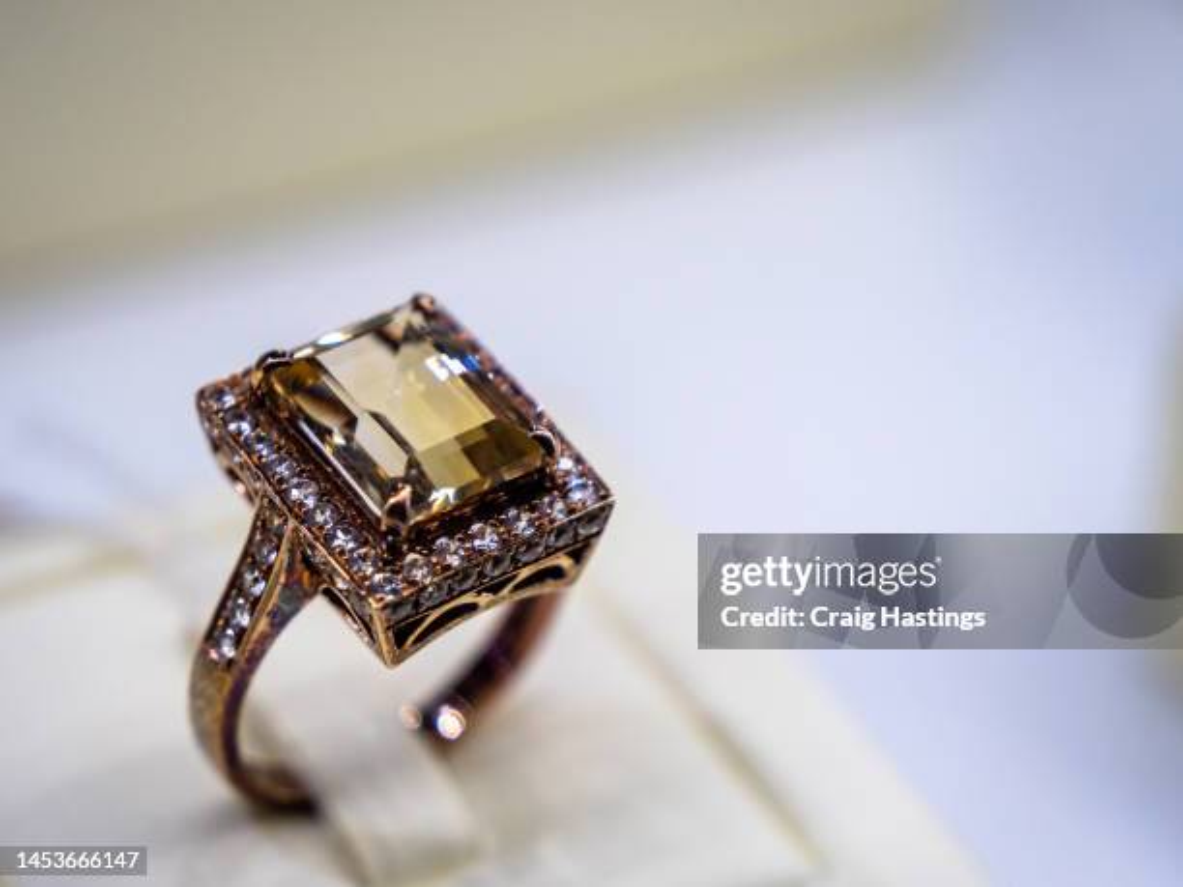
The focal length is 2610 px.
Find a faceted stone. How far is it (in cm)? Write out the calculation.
Location: (404, 414)
Edges: (279, 366), (536, 470)
Apparent span = √((536 - 279)² + (470 - 366)²) = 277 px
Real span ≈ 1.3 cm
Distance from the camera = focal length × real span / apparent span = 2610 × 1.3 / 277 = 12.2 cm
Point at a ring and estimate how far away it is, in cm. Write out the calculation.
Location: (387, 516)
Edges: (221, 772), (491, 358)
Apparent span = √((491 - 221)² + (772 - 358)²) = 494 px
Real span ≈ 2.4 cm
Distance from the camera = focal length × real span / apparent span = 2610 × 2.4 / 494 = 12.7 cm
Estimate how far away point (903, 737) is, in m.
0.147
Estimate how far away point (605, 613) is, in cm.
14.9
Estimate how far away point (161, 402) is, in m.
0.165
